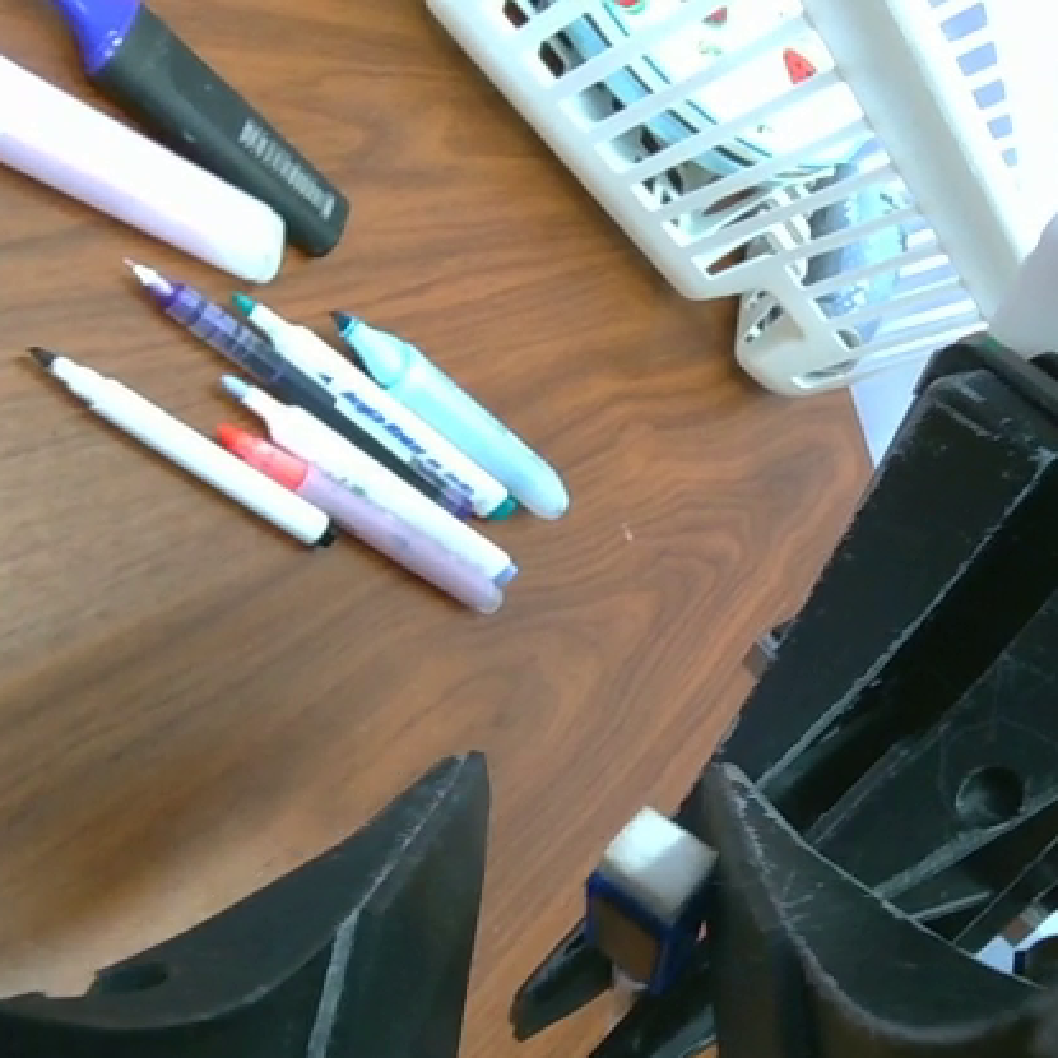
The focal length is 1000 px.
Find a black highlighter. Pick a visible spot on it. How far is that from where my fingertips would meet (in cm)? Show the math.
Where the fingertips would meet: at (591, 784), depth ≈ 14.8 cm
Black highlighter: at (223, 131), depth ≈ 27.2 cm
Ahead = object depth - fingertip depth = 27.2 - 14.8 = 12.4 cm
Right of the fingertips ≈ -10.9 cm
Down from the fingertips ≈ -16.0 cm
Straight-line distance = √(ahead² + right² + down²) = √(12.4² + (-10.9)² + (-16.0)²) = 23.0 cm
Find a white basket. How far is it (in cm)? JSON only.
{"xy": [656, 156], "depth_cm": 39.3}
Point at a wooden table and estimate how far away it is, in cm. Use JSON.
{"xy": [70, 664], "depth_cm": 23.1}
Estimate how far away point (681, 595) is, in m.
0.44
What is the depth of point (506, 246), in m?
0.38
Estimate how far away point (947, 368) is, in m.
0.15
